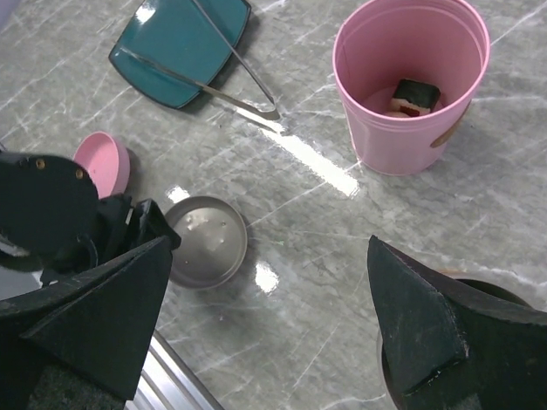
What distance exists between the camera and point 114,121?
519mm

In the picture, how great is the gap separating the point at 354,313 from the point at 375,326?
25 millimetres

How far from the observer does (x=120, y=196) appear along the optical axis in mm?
318

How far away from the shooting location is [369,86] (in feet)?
1.188

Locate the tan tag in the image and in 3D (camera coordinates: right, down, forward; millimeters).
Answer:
(448, 127), at (139, -61, 268)

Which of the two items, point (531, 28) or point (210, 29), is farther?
point (210, 29)

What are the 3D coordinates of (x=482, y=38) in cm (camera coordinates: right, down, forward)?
(14.4, -11.4, 23.0)

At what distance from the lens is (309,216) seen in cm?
40.2

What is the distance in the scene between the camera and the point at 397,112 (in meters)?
0.357

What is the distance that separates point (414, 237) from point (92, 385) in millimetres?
337

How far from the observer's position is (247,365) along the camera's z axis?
398mm

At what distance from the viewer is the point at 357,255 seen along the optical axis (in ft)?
1.242

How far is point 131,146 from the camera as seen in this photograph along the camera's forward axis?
50.1cm

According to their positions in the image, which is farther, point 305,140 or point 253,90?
point 253,90

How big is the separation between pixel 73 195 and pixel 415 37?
0.953 ft

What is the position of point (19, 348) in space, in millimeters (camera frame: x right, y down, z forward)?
(-48, 27, 65)

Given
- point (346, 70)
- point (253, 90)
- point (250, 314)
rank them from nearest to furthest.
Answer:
point (346, 70) < point (250, 314) < point (253, 90)

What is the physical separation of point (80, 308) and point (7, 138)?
0.665 meters
